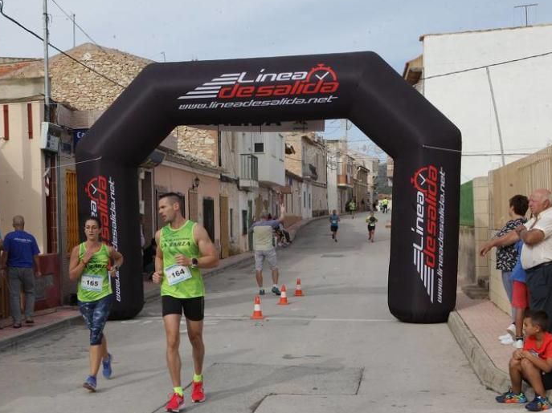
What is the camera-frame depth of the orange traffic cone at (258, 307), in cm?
1237.5
